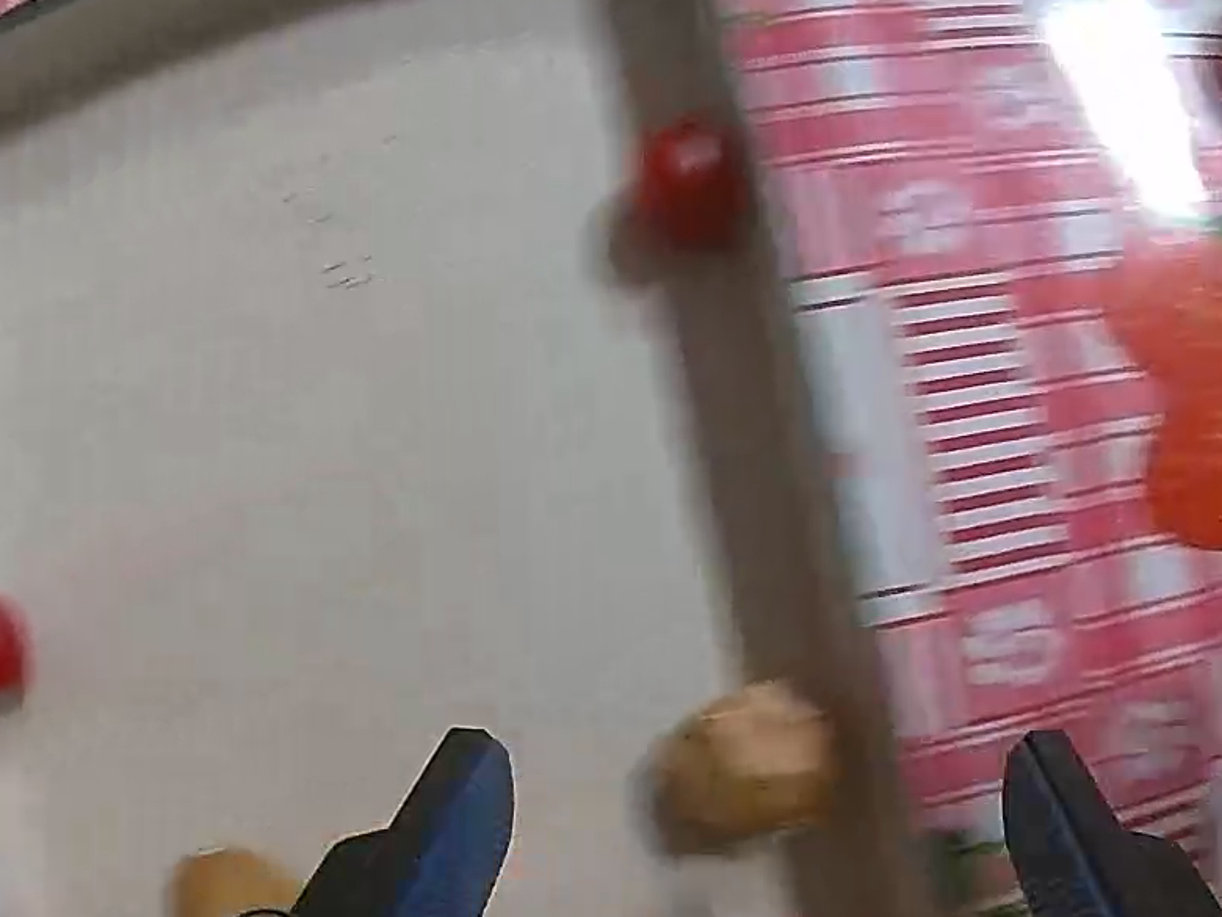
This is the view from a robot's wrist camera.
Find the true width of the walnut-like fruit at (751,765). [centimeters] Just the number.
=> 3.4
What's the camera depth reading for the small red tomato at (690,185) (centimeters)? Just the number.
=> 18.3
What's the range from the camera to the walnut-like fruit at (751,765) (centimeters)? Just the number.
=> 16.7
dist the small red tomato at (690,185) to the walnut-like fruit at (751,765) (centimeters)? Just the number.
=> 11.0
